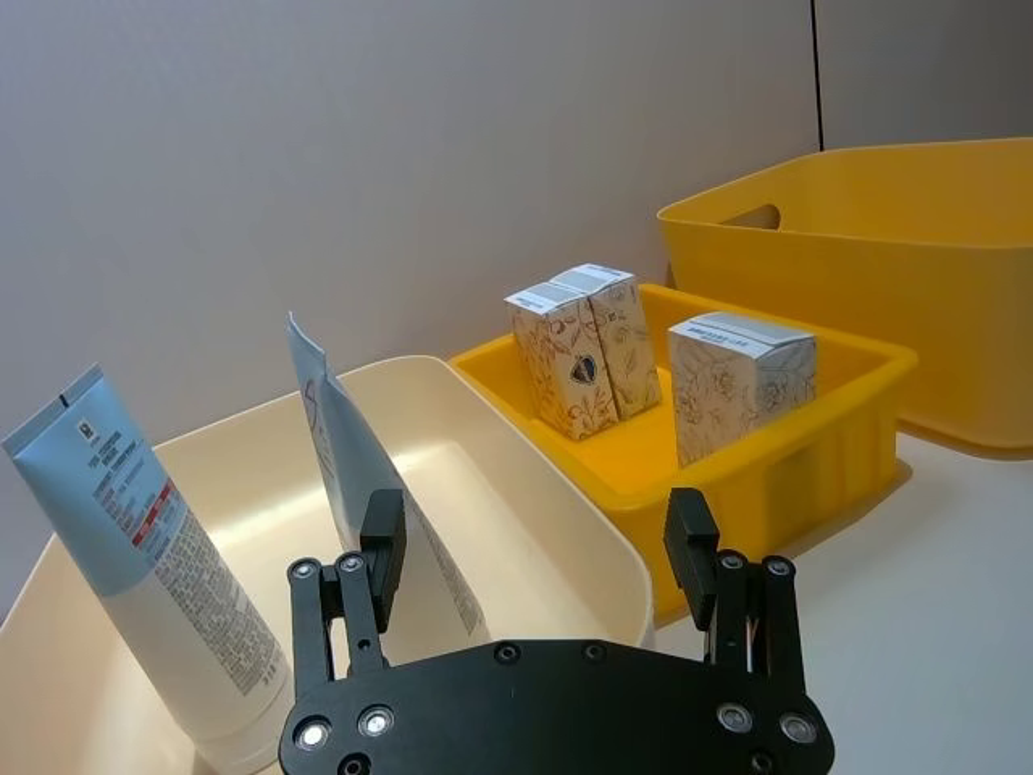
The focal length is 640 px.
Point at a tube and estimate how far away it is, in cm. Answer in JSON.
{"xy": [188, 622], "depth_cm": 23.7}
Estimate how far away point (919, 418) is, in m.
0.354
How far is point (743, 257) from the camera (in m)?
0.420
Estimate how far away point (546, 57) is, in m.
0.452
